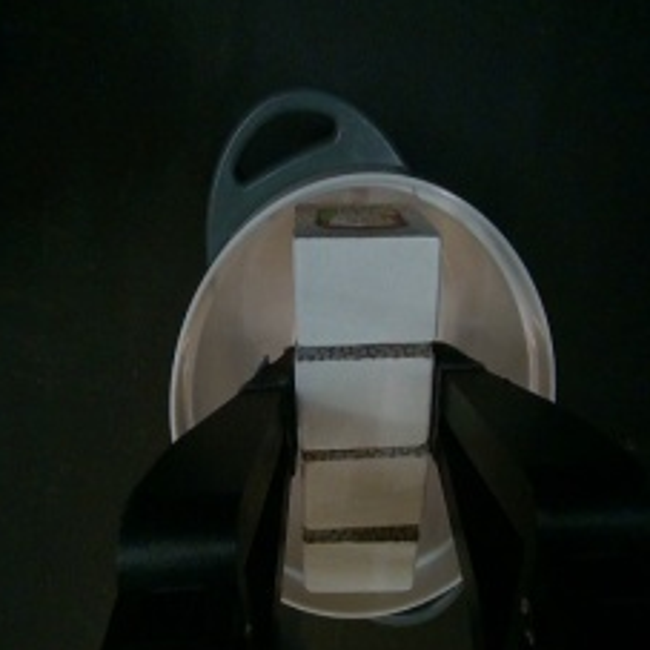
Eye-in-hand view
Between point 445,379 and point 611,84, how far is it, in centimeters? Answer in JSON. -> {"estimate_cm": 13.7}
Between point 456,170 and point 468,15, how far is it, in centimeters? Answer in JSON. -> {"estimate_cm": 4.5}
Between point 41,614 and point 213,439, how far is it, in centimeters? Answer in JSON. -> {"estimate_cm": 26.3}
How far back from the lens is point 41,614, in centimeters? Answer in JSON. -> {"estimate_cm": 27.5}
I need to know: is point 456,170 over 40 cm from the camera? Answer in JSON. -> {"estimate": false}
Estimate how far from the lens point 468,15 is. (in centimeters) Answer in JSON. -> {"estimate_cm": 17.4}
